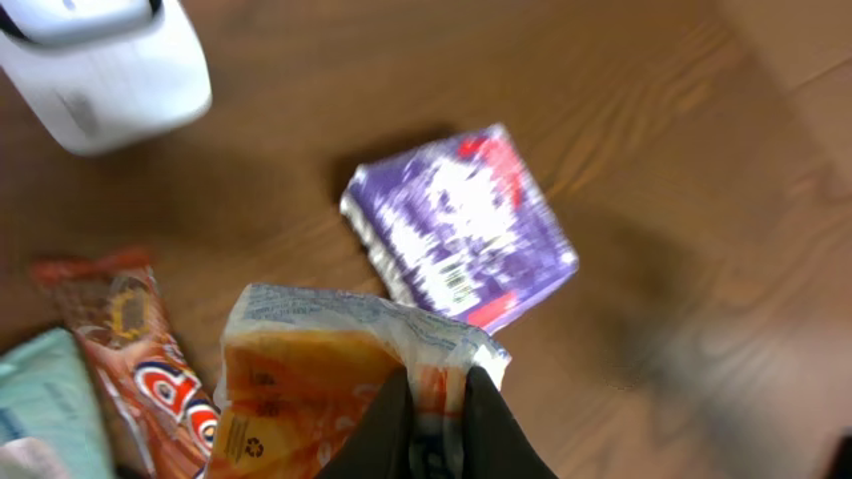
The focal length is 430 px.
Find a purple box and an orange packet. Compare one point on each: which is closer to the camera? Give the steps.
Purple box: pixel (445, 208), depth ~ 27.2 cm
Orange packet: pixel (101, 290), depth ~ 22.5 cm
Depths: 22.5 < 27.2
Answer: orange packet
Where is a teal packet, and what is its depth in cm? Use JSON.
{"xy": [48, 403], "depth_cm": 18.9}
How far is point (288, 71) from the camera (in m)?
0.32
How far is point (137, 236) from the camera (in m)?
0.25
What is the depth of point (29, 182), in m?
0.24
